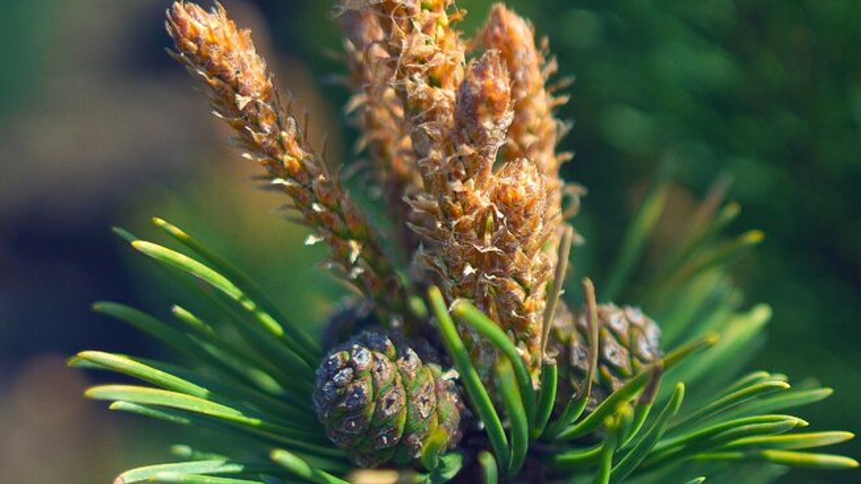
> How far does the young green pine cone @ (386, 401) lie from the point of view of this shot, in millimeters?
138
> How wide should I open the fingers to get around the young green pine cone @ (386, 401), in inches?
0.5
